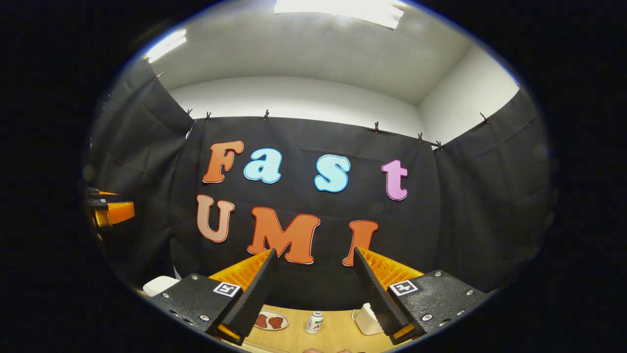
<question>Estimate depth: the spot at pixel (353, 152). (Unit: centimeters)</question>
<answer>approx. 91.0 centimeters</answer>
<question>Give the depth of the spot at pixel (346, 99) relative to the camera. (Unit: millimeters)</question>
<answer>approx. 1748 millimeters</answer>
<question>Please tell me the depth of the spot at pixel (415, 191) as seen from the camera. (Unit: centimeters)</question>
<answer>approx. 83.9 centimeters</answer>
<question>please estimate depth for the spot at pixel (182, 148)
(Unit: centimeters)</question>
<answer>approx. 80.4 centimeters</answer>
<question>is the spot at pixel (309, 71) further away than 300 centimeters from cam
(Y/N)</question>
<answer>N</answer>
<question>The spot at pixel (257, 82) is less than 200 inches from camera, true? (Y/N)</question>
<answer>Y</answer>
